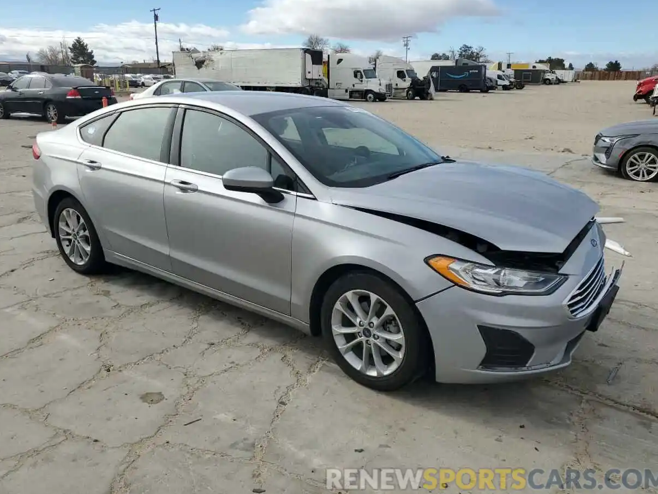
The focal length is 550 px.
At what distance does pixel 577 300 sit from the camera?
2.75 m

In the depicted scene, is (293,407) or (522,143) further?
(522,143)

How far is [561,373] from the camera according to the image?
331 cm

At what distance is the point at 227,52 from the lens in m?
34.7

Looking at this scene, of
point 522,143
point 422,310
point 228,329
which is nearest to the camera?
point 422,310

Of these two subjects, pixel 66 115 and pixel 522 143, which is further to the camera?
pixel 66 115

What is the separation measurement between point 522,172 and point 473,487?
218 cm

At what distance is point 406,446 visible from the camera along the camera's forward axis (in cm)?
268

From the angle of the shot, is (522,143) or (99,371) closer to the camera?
(99,371)

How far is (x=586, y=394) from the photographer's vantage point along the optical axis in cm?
309

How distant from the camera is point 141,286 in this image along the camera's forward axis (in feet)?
15.4

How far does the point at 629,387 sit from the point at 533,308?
1.08 m

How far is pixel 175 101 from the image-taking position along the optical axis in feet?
13.1

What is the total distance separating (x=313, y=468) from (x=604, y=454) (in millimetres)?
1392

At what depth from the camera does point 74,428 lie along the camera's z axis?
2833 millimetres

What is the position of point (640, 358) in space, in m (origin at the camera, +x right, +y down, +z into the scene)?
(1.98, 0.71, 3.46)

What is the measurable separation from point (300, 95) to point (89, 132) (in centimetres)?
180

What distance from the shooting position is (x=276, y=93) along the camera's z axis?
14.3 feet

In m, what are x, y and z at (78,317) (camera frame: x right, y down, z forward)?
(-1.86, 0.52, 4.08)

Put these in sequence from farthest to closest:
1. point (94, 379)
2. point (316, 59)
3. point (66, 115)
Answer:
1. point (316, 59)
2. point (66, 115)
3. point (94, 379)

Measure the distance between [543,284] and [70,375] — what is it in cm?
277

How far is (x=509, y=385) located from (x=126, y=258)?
2993 millimetres

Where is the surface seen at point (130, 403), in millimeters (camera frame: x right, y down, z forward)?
(-1105, 867, 3051)
